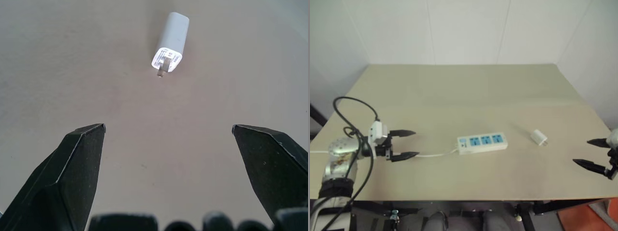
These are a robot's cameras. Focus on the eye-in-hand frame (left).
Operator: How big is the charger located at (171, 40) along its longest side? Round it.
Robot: Probably 0.06 m.
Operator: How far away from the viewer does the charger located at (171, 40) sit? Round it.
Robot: Around 0.20 m.
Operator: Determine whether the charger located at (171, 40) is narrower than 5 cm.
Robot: Yes.
